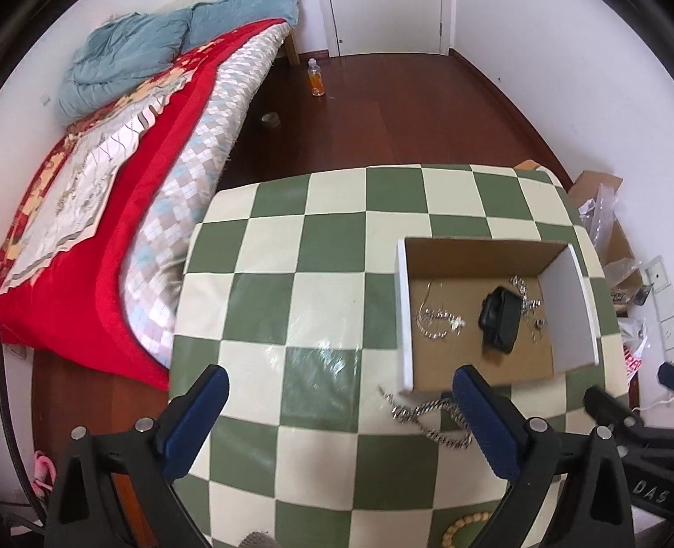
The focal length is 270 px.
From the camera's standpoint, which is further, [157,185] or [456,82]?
[456,82]

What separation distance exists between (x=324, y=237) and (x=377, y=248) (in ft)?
0.202

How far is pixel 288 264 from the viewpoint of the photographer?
29.7 centimetres

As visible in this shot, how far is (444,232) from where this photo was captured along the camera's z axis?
0.956 ft

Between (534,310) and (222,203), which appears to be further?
(222,203)

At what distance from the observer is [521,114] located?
96.5cm

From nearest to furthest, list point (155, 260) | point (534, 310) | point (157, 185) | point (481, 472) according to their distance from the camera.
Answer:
point (481, 472) < point (534, 310) < point (155, 260) < point (157, 185)

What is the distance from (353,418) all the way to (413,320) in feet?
0.355

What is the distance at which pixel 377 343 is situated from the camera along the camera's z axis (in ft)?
0.812

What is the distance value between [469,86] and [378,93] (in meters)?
0.607

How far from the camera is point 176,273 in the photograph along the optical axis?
0.338 meters

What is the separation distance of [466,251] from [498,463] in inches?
7.56

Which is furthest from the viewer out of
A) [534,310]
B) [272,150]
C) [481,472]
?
[272,150]

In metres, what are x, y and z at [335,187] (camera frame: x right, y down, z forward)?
(-0.002, -0.111, 0.339)

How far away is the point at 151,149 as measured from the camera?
0.399 metres

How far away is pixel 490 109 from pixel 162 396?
1.932 m

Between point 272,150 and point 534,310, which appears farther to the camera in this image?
point 272,150

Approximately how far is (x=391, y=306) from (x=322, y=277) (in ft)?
0.255

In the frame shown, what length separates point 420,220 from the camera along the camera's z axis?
30.2 centimetres

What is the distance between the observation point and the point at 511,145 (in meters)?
0.967

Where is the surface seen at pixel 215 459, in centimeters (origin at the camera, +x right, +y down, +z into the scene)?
(-12.5, 18.7, 21.0)

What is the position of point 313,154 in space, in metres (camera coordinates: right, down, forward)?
(-0.097, -0.486, 1.030)

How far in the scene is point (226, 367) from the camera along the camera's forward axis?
0.253 meters
